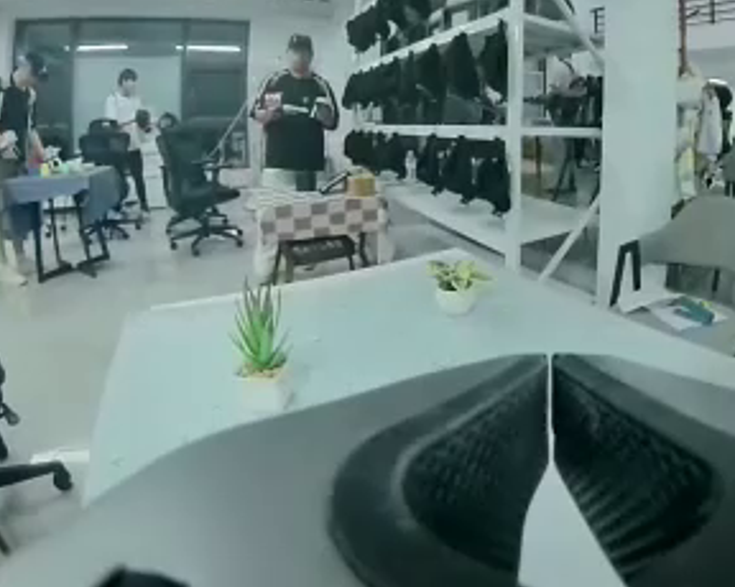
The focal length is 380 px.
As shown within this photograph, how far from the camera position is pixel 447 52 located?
1.30 m

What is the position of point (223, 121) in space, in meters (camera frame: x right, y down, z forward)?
(-2.169, -2.242, 5.401)

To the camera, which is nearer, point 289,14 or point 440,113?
point 440,113

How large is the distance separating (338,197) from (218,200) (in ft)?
6.23

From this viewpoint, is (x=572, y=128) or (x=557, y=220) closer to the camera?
(x=572, y=128)

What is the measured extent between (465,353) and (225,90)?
5880 mm

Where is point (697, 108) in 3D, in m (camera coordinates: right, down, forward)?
(1.404, -0.752, 1.111)

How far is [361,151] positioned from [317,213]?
758 millimetres

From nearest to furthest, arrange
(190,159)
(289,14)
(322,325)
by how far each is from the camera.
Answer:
(322,325), (190,159), (289,14)

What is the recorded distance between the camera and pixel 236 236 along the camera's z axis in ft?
13.18

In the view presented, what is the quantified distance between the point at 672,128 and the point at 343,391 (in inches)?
60.92

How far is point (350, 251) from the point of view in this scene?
8.438 feet

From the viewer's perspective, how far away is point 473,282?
0.58 meters

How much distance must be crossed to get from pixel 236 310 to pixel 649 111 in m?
1.48

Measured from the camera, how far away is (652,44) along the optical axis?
0.96 metres

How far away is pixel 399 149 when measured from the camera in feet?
6.88

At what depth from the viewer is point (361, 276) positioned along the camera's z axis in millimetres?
782

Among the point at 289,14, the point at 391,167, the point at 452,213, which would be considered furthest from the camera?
the point at 289,14

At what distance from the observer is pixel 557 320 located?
1.748 feet

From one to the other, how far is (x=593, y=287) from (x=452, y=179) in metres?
0.93

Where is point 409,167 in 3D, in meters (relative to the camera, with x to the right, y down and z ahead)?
(0.215, -0.717, 2.192)

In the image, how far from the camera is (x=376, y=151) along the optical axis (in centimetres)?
237.1

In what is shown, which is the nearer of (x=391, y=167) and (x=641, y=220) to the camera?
(x=641, y=220)
